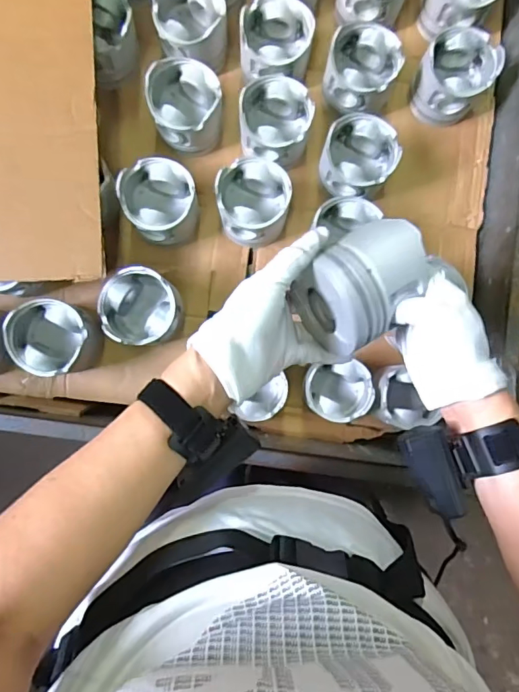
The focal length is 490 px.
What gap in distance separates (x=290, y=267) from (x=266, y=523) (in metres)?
0.195

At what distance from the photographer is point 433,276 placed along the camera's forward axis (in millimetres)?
411

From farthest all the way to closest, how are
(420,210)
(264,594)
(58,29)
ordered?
(420,210)
(58,29)
(264,594)

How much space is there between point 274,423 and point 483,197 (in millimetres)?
440

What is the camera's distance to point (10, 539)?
0.287 meters

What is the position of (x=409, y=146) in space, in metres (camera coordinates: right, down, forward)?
(0.207, -0.275, 0.679)

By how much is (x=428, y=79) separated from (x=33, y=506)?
2.145ft

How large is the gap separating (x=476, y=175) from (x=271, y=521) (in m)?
0.565

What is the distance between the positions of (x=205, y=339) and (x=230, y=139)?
1.465 feet

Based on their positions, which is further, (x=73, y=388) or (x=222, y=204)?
(x=73, y=388)

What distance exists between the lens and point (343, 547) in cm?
36.2

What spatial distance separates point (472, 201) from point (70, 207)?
529 millimetres

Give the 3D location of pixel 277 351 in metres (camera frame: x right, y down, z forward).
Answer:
(0.015, 0.005, 0.403)

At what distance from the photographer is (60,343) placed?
649mm

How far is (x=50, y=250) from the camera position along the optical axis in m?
0.581

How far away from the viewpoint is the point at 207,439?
1.174 ft

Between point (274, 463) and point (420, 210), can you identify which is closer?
point (274, 463)

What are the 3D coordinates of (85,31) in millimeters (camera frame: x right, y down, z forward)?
(-202, -365, 572)

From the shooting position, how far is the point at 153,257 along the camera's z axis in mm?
677

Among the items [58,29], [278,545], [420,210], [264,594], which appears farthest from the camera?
[420,210]

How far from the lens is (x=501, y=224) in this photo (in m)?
0.632

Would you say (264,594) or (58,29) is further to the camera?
(58,29)

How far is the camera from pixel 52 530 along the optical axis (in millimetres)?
292
